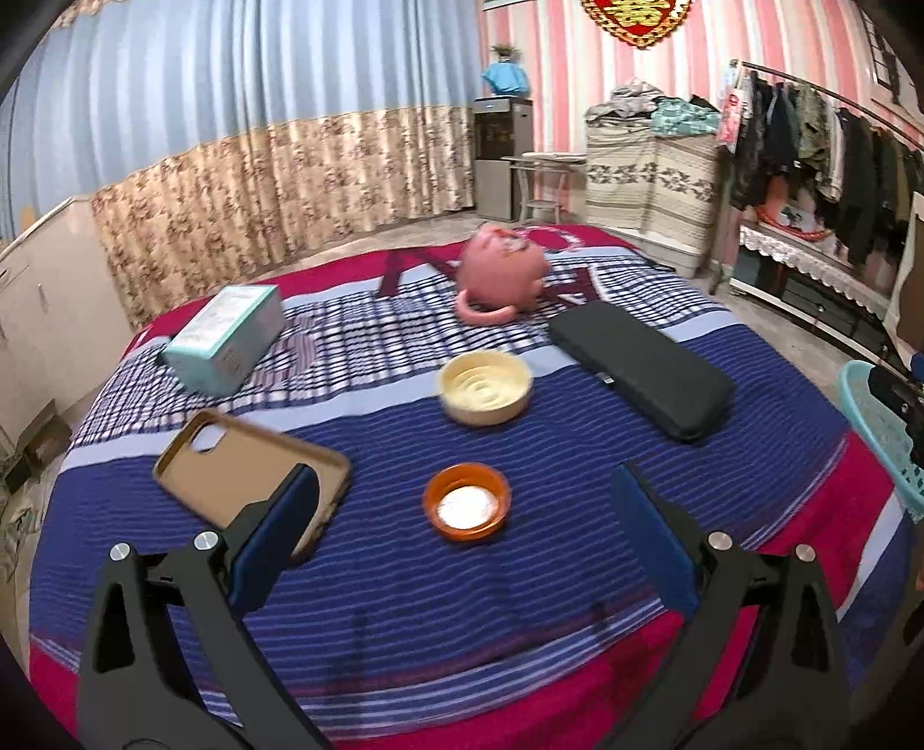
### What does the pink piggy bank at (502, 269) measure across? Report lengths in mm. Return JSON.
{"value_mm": 75}

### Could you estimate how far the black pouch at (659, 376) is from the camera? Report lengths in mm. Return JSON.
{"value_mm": 224}

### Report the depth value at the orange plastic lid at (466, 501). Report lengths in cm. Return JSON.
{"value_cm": 17}

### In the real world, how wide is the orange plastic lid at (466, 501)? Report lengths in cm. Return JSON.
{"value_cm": 4}

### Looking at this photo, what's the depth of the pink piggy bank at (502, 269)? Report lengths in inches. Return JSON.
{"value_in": 12}

